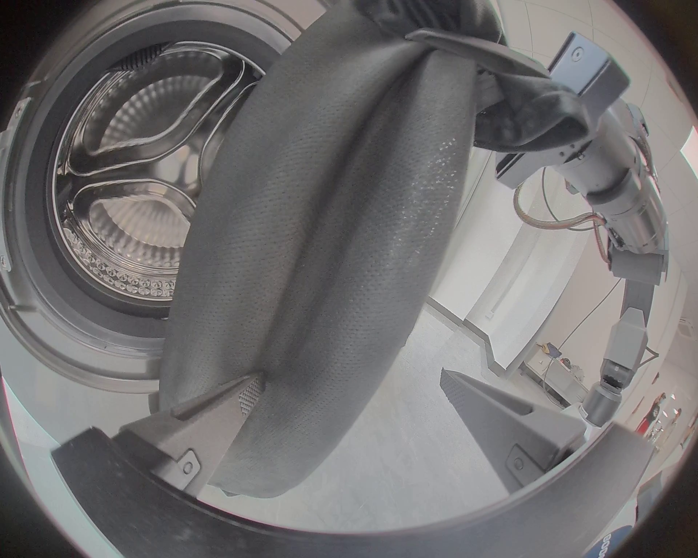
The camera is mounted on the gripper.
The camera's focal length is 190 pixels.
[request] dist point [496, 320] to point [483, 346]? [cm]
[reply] 37
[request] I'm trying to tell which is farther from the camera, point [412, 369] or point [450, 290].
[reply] point [450, 290]
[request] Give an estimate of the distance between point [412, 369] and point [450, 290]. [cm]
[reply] 144
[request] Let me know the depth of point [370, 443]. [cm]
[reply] 46
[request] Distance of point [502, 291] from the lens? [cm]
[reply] 179
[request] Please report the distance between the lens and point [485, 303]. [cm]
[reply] 193
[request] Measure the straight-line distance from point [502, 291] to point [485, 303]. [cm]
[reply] 25
